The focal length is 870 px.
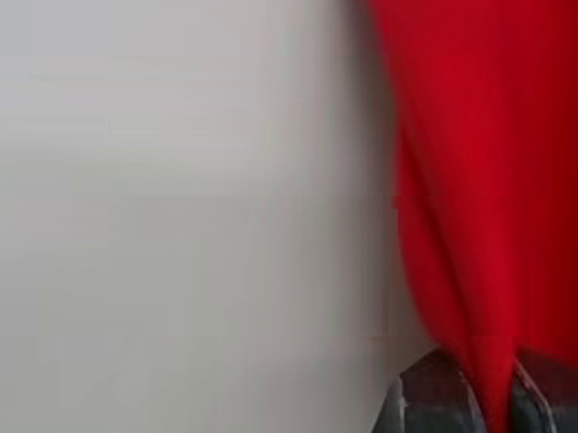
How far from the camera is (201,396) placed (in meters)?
0.103

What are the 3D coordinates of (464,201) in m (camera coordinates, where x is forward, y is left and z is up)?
(0.102, -0.021, 0.002)

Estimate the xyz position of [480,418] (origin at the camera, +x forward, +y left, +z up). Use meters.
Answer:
(0.072, -0.016, -0.017)

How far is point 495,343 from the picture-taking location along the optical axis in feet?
0.276

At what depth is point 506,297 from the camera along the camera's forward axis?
0.093m

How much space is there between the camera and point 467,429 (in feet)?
0.227

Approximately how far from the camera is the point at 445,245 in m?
0.099

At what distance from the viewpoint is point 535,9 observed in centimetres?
13.8

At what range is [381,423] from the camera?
7.2 centimetres

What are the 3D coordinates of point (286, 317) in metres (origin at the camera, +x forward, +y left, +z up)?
(0.112, 0.000, -0.013)

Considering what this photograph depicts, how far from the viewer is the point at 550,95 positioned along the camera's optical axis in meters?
0.124

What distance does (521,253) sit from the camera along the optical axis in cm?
10.2
